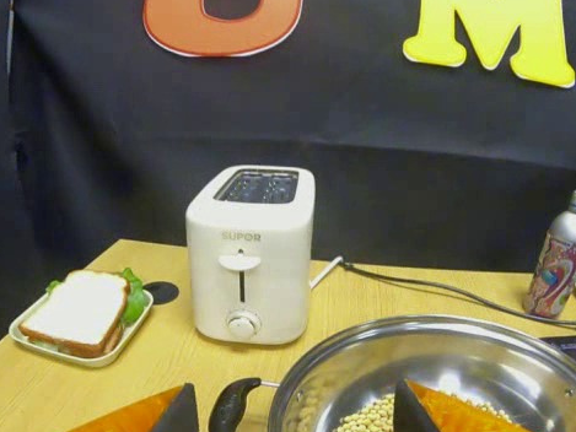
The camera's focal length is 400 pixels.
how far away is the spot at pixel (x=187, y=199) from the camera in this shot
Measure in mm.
~664 mm

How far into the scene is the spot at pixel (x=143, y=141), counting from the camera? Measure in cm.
~63.0 cm

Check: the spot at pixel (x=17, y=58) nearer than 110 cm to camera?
yes

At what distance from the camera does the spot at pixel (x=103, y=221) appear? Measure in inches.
~26.8 in

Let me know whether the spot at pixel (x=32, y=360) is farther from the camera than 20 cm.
yes

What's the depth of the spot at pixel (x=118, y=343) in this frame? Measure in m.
~0.355 m

